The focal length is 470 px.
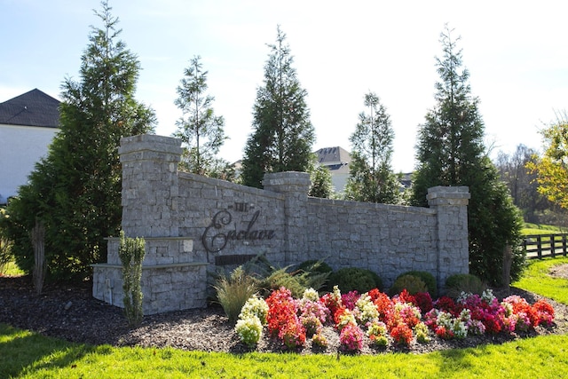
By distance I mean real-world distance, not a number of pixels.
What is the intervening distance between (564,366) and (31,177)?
10181mm

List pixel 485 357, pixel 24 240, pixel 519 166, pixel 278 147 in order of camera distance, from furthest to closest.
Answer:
pixel 519 166
pixel 278 147
pixel 24 240
pixel 485 357

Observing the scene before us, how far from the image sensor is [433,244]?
12195 mm

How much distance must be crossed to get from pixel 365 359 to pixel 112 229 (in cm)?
599

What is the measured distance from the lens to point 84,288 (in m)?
9.31

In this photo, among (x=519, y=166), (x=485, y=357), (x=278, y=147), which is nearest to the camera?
(x=485, y=357)

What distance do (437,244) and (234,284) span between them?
252 inches

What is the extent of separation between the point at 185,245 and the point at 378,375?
4363 millimetres

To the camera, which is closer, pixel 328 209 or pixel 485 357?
pixel 485 357

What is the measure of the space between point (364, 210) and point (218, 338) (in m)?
6.25

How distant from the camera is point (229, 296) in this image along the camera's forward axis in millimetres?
7508

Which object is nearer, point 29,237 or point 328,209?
point 29,237

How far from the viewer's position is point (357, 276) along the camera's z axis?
10.2 meters

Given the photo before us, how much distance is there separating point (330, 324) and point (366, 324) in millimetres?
581

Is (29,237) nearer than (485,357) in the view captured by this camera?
No

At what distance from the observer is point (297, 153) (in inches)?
574

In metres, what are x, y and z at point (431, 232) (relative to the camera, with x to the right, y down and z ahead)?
(3.83, 1.13, 12.22)

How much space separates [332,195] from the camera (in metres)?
15.3

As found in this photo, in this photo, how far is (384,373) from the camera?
5.64 meters

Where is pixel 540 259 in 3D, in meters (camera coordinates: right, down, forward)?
(10.78, 2.95, 19.83)

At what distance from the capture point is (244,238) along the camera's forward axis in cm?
1005

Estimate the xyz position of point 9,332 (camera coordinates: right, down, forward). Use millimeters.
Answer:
(-3813, 1983, 6535)

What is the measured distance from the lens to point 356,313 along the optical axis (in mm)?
7988
